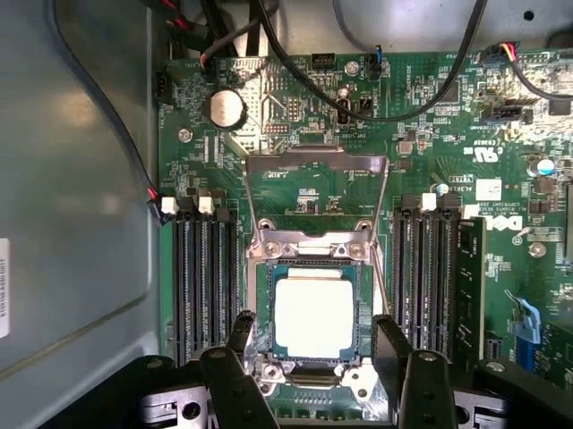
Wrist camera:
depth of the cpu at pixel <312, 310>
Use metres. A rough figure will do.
0.19 metres

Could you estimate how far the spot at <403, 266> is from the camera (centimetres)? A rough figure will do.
19 centimetres

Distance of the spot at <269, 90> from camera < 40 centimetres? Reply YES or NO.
YES

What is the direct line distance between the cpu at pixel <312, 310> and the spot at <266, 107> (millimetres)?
116 millimetres

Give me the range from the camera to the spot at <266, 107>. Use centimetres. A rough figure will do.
20 centimetres

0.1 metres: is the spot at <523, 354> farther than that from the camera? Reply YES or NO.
YES

